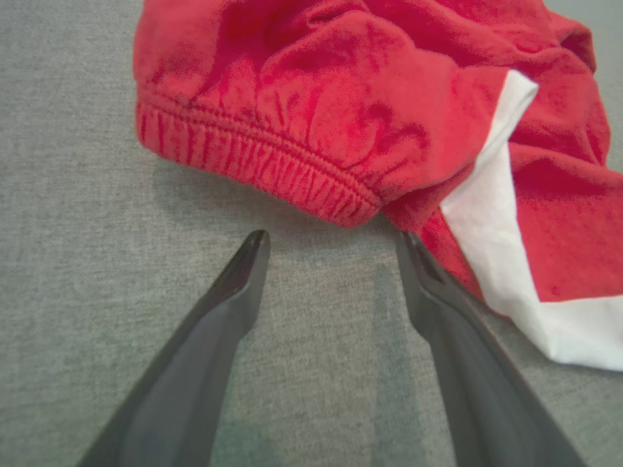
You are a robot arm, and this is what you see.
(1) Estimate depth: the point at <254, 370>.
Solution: 0.095 m.
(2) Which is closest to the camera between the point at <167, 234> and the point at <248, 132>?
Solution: The point at <248, 132>.
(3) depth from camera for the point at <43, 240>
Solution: 0.098 m.
